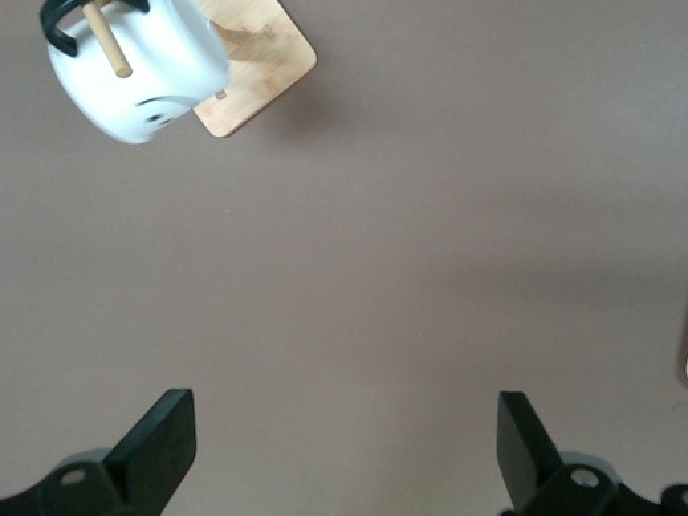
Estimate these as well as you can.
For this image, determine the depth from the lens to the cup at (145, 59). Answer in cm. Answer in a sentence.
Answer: The distance between the lens and the cup at (145, 59) is 32.7 centimetres.
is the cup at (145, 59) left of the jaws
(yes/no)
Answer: Yes
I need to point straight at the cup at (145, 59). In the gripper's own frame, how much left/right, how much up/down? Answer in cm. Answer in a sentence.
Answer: In the tool frame, pointing the fingers straight at the cup at (145, 59) calls for a shift of 14.0 centimetres left and 15.3 centimetres up.
